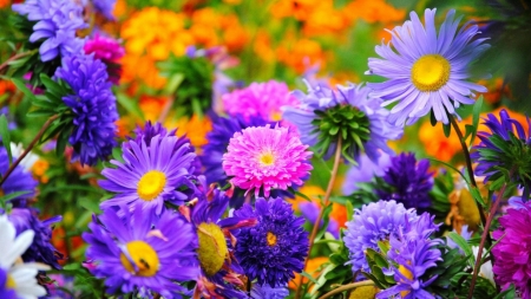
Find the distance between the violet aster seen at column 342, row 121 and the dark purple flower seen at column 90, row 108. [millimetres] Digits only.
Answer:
141
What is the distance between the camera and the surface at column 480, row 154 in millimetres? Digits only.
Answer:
524
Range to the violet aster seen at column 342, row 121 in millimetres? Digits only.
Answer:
589
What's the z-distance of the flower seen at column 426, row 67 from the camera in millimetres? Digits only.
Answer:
522
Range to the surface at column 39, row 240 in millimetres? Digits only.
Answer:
524
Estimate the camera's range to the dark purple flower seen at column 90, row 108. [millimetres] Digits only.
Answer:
569
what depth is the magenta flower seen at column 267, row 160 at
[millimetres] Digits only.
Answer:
519
